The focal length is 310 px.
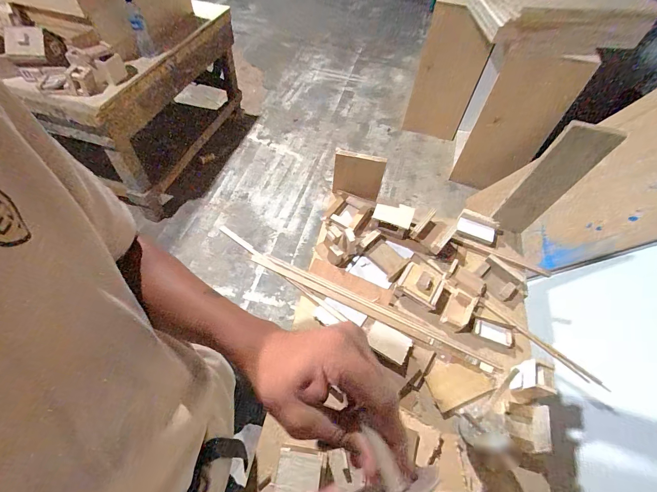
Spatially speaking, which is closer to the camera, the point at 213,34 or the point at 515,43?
the point at 515,43

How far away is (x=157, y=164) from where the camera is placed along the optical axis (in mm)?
1901

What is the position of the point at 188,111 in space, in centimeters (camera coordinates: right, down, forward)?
(-95.0, -91.1, 212.2)

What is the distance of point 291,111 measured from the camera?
2.411m

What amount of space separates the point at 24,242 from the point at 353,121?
2.381 metres

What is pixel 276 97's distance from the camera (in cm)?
255.2

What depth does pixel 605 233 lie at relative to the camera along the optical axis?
45.42 inches

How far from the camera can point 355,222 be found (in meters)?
0.809

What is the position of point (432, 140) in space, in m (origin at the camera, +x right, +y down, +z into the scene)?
(0.718, -0.735, 2.173)

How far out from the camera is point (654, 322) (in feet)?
3.622

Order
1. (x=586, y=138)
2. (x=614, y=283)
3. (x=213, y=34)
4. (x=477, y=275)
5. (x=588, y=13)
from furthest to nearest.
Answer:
(x=213, y=34)
(x=588, y=13)
(x=614, y=283)
(x=477, y=275)
(x=586, y=138)

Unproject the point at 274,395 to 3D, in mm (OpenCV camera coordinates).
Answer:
(-37, 103, 216)

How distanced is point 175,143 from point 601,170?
7.254ft

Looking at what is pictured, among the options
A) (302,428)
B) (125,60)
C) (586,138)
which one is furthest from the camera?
(125,60)

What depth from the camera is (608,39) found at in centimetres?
146.2

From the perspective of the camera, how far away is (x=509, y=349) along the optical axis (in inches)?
26.71

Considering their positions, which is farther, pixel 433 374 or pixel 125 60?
pixel 125 60

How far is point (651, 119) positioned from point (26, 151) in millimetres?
1728

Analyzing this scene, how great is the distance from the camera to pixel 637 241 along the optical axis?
1.039 meters

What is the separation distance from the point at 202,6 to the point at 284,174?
0.968 metres

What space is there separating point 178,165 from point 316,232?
98.9 centimetres

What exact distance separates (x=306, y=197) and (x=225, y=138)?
0.767 meters

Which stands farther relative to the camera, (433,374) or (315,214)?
(315,214)
